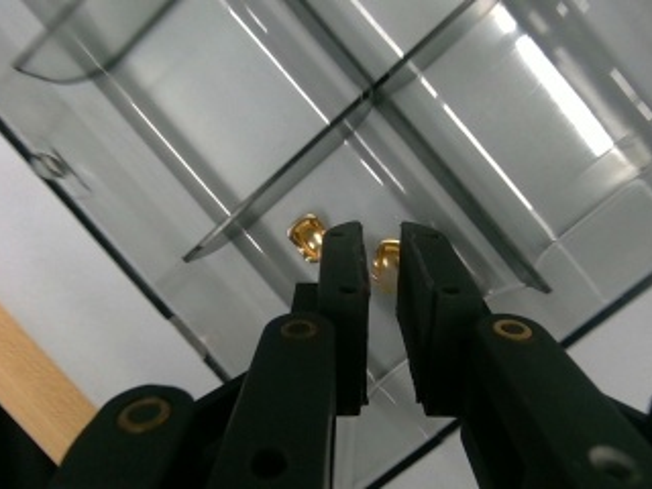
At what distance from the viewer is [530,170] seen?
0.381 ft

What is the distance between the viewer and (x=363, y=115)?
4.64 inches

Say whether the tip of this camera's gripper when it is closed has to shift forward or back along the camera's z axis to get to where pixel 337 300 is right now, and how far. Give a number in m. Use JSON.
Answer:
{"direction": "back", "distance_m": 0.038}

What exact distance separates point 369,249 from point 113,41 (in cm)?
9.0

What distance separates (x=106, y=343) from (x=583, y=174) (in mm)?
145

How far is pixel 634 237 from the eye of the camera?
116mm

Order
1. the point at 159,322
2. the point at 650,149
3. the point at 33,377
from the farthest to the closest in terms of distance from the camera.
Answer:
the point at 33,377, the point at 159,322, the point at 650,149

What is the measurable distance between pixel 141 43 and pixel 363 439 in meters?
0.129

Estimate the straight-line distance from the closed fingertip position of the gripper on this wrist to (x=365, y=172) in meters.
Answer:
0.028

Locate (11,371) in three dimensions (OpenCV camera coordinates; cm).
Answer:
(-11.2, 4.6, 16.2)

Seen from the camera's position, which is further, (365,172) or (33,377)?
(33,377)

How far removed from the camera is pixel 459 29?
113 millimetres

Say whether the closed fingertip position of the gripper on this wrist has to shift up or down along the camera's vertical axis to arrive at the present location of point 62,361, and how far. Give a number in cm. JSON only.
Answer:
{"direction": "down", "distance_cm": 2.9}

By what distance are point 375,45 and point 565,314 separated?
9.0 centimetres

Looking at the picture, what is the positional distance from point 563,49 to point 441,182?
1.79 inches

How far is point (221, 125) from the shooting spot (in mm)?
123

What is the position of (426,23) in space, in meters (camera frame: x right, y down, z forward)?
(0.026, -0.057, 0.113)

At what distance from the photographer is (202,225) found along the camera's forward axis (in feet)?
0.418

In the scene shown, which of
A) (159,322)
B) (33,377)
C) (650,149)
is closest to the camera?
(650,149)

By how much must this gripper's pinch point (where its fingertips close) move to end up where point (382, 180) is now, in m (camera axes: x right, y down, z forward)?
(0.002, -0.024, 0.008)

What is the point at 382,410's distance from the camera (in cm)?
13.1

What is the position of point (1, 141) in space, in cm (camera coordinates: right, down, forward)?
(-9.3, -2.9, 12.9)

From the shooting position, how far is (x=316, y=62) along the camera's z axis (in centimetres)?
11.8

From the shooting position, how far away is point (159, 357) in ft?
0.443

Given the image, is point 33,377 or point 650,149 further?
point 33,377

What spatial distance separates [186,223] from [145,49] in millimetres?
48
